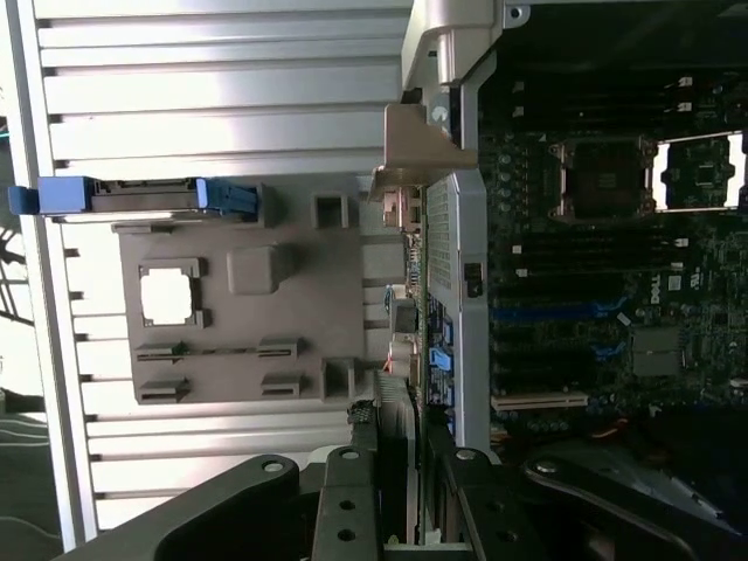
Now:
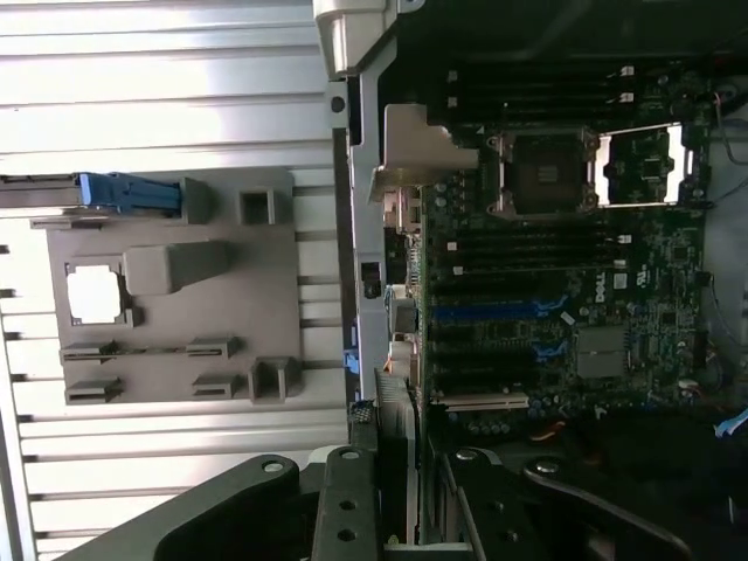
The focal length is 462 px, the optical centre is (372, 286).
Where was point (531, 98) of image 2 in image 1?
[591, 108]
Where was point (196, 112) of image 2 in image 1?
[267, 120]
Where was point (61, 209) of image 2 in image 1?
[170, 213]
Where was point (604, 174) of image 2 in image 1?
[662, 180]
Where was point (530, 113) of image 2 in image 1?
[590, 122]
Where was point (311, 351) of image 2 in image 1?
[373, 351]
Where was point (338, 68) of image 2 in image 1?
[442, 79]
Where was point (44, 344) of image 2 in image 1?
[113, 345]
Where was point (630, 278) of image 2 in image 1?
[684, 280]
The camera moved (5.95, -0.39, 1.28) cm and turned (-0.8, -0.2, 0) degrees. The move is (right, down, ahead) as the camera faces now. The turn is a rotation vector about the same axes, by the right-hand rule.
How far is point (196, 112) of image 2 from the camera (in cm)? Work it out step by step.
Match in image 1: (267, 120)
Lens distortion: small
Corrected for the turn = (267, 120) rotated by (0.8, 0.2, 0) degrees = (268, 113)
Shift in x = 268 − 196 = 72 px
Pixels from centre = 268 − 372 = -104 px
Depth = (focal length × move right − pixels from centre × move ahead) ÷ shift = (462 × 5.95 − (-104) × 1.28) ÷ 72 = (2748.9 − (-133.12)) ÷ 72 = 2882.02 ÷ 72 = 40.0 cm
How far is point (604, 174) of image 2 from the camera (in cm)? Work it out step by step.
Match in image 1: (662, 180)
Lens distortion: small
Corrected for the turn = (662, 180) rotated by (0.8, 0.2, 0) degrees = (665, 173)
Shift in x = 665 − 604 = 61 px
Pixels from centre = 665 − 372 = 293 px
Depth = (focal length × move right − pixels from centre × move ahead) ÷ shift = (462 × 5.95 − 293 × 1.28) ÷ 61 = (2748.9 − 375.04) ÷ 61 = 2373.86 ÷ 61 = 38.9 cm
